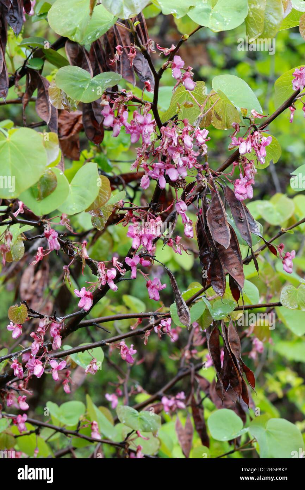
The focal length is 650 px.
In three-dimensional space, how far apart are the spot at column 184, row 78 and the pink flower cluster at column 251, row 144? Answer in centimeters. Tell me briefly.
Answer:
~9.5 centimetres
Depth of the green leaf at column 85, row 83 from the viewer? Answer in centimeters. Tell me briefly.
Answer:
It's about 68.1 centimetres away.
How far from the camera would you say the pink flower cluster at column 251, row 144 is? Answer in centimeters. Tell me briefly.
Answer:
Somewhere near 65.7 centimetres.
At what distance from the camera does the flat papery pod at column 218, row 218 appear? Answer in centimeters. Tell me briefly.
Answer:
The depth is 65.7 centimetres.
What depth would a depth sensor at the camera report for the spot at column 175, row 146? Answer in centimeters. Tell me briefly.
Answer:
It's 62.4 centimetres away.
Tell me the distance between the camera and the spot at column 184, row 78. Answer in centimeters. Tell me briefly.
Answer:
That's 63.5 centimetres.
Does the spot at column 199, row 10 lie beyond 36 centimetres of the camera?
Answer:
Yes.
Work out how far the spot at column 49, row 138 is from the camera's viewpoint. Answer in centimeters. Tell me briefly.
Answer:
I'd say 63.2 centimetres.
